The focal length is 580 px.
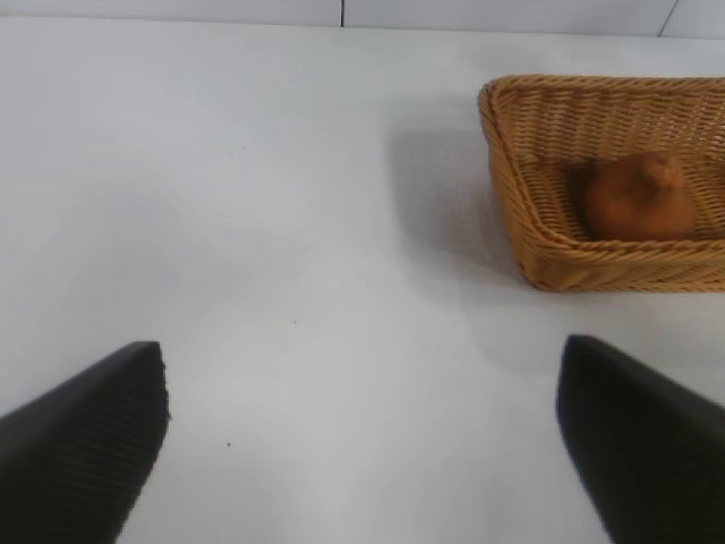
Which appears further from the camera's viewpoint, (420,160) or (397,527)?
(420,160)

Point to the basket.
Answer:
(504, 170)

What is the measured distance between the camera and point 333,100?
595 millimetres

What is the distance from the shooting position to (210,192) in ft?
1.646

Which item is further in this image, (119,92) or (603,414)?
(119,92)

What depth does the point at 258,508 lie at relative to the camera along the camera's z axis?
34.5 cm

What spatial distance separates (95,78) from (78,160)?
0.385 ft

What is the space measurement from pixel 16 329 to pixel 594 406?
41.0 cm

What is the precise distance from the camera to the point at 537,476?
371 mm

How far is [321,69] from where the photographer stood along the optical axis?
625 millimetres

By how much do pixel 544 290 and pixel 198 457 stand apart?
0.275 m

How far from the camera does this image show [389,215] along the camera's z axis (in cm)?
50.3

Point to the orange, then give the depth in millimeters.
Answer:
(640,196), 459 millimeters

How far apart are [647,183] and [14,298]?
47.5 centimetres

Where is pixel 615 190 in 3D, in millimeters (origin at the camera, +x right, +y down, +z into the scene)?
(198, -53, 473)

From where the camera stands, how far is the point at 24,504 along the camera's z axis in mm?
76

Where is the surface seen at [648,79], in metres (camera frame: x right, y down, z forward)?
(0.238, -0.151, 0.502)

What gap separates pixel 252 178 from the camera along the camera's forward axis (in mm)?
516

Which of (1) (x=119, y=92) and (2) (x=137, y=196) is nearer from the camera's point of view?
(2) (x=137, y=196)
